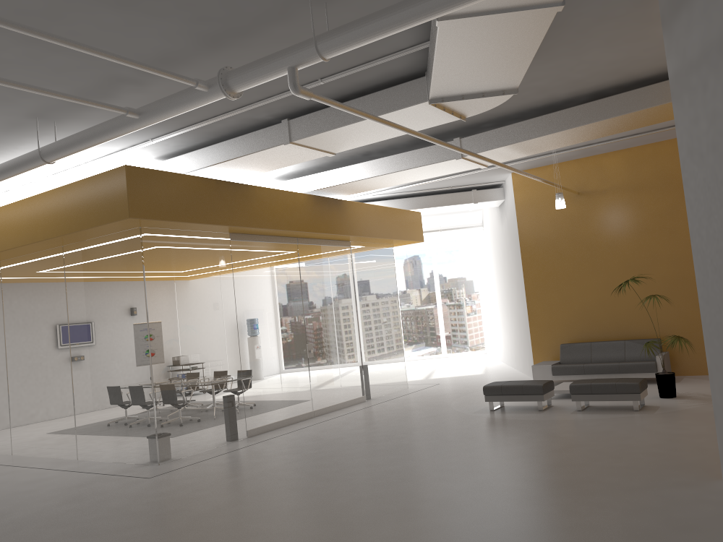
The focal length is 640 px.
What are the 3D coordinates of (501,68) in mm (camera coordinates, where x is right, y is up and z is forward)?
(1419, 2057, 6497)

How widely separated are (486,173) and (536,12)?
28.1ft

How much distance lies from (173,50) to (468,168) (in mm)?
5755

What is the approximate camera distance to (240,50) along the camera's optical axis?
640cm

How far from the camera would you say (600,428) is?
8.27 metres

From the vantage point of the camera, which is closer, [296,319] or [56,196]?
[56,196]

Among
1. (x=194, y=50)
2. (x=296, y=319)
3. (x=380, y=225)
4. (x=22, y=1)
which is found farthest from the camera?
(x=380, y=225)

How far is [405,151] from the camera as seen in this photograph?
36.5 ft

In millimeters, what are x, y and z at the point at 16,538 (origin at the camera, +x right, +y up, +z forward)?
(-3241, -2515, 6030)

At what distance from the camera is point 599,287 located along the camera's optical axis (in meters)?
13.0

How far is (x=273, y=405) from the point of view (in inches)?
423

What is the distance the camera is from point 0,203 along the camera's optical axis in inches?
474

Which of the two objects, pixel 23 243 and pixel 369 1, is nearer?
pixel 369 1

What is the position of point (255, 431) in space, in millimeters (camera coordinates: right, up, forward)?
(-1704, -2576, 10321)

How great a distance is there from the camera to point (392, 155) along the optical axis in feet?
34.6

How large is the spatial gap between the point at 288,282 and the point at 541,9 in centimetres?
722

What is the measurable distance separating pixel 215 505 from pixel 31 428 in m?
5.56

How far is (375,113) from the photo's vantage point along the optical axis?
770 centimetres

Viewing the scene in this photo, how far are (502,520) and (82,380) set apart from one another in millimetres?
6995

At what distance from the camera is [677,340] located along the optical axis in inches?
382

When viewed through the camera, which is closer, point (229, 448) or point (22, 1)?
point (22, 1)

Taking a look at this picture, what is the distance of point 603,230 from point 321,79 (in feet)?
25.7

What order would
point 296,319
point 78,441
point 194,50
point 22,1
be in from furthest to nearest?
1. point 296,319
2. point 78,441
3. point 194,50
4. point 22,1
